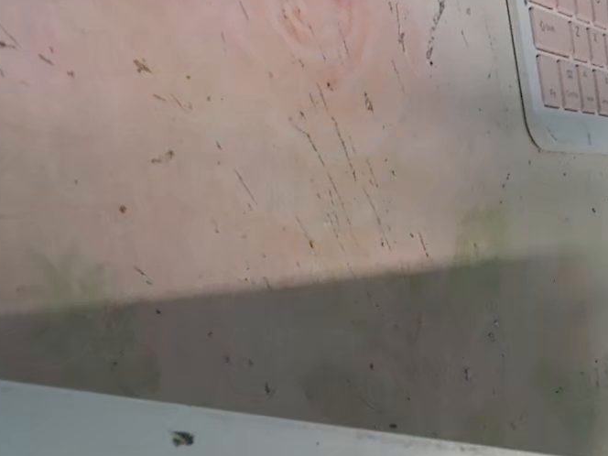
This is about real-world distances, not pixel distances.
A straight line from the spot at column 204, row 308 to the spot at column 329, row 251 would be 4.3 centimeters long.
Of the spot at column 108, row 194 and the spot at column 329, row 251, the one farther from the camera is the spot at column 329, row 251.
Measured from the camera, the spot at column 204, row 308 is 14.7 centimeters away.
